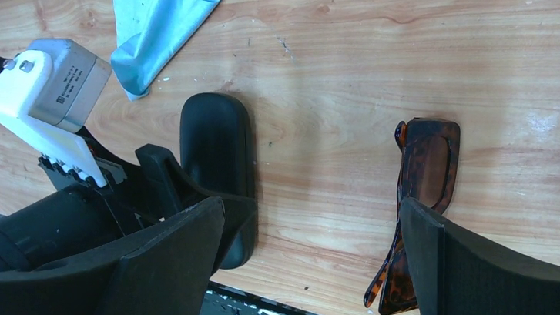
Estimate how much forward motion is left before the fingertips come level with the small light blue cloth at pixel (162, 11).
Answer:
about 22 cm
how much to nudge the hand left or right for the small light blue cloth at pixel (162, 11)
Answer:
14 cm to the left
